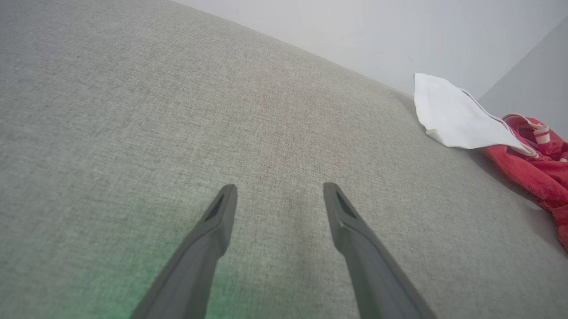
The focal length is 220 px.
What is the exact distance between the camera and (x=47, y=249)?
8.1cm

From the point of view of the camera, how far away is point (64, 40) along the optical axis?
156 mm

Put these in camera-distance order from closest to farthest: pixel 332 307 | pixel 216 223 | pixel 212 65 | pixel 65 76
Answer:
1. pixel 216 223
2. pixel 332 307
3. pixel 65 76
4. pixel 212 65

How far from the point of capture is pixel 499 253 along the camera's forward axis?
0.513 ft

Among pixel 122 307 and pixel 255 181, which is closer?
pixel 122 307

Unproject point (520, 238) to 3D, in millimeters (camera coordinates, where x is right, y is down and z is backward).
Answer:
(208, 74, -177)

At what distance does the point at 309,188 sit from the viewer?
0.135 m

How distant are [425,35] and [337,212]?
0.564m

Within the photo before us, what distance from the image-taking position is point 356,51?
19.64 inches

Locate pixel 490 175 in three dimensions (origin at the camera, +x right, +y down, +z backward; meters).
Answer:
(0.227, 0.024, -0.228)

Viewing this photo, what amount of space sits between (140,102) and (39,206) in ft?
0.250

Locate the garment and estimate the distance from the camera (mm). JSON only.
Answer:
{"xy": [457, 115], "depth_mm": 250}

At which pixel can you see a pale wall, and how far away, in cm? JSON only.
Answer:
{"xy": [355, 30], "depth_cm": 46.9}

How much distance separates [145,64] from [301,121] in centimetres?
12.8

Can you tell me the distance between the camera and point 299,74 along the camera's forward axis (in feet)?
0.766

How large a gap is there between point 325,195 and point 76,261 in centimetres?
10.4

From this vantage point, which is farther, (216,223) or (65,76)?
(65,76)

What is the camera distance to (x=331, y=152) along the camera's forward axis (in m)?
0.163

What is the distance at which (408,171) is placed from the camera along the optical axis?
179 mm
